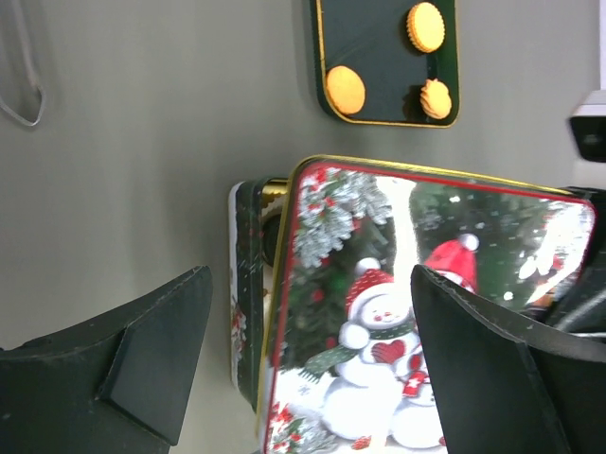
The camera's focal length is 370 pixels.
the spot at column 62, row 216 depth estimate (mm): 227
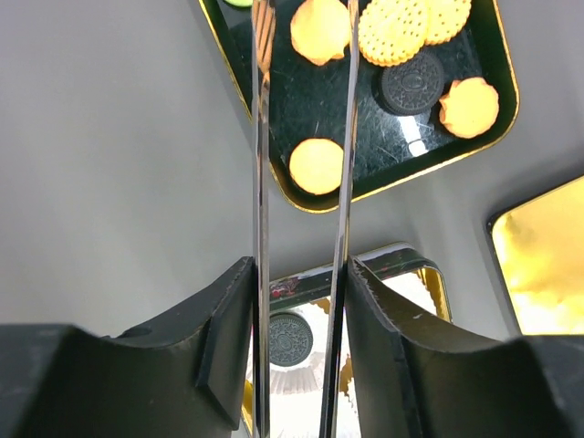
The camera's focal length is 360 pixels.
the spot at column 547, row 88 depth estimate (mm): 270
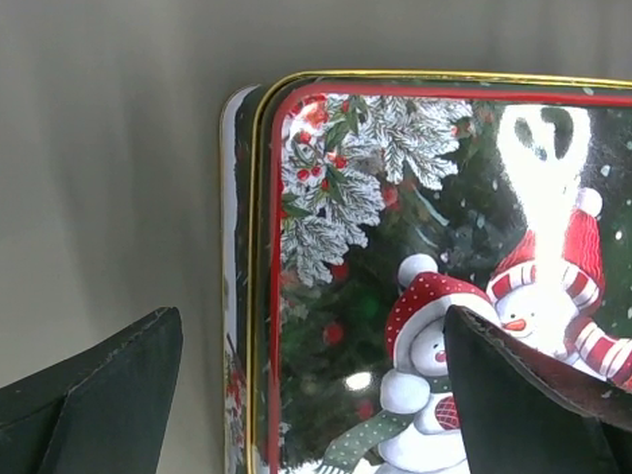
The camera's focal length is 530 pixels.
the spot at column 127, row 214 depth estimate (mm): 169
